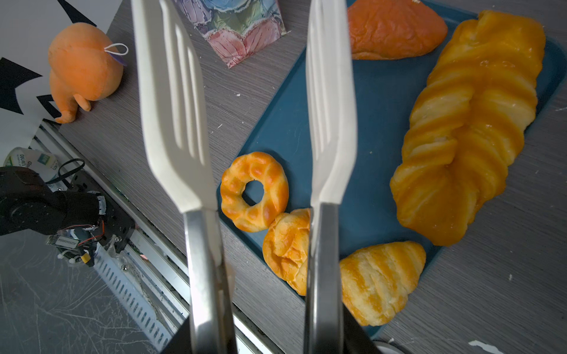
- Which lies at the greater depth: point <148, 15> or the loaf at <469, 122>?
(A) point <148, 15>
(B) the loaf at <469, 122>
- B
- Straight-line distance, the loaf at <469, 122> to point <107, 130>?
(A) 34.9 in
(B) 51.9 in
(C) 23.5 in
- C
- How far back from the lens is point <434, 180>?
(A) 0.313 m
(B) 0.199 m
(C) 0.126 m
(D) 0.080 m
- B
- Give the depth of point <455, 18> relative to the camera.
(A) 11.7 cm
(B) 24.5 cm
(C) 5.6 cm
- B
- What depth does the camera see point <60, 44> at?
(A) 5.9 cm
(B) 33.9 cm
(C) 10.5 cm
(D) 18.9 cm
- B
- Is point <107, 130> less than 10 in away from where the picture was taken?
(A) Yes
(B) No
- B
